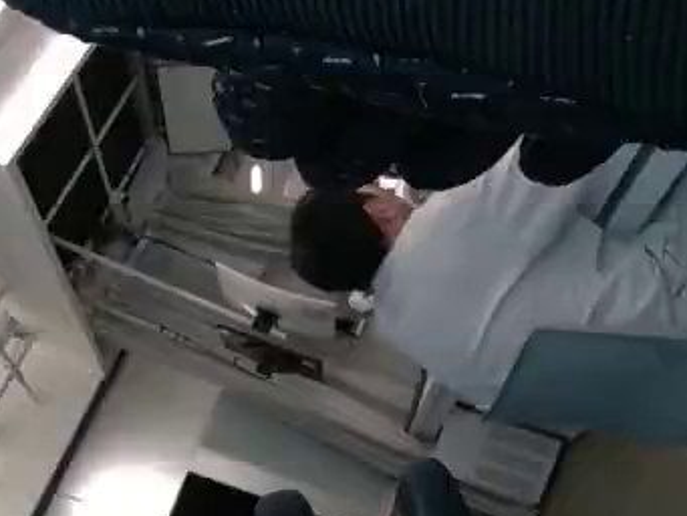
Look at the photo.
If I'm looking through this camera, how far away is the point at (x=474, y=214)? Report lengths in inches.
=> 43.4 inches
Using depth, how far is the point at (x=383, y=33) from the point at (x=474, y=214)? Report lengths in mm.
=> 1044 millimetres
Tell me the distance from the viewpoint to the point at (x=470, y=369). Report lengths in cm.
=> 116.1 centimetres
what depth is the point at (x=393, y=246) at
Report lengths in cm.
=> 119.1 centimetres
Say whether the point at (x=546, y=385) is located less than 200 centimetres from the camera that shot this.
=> Yes
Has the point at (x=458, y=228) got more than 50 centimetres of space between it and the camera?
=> Yes
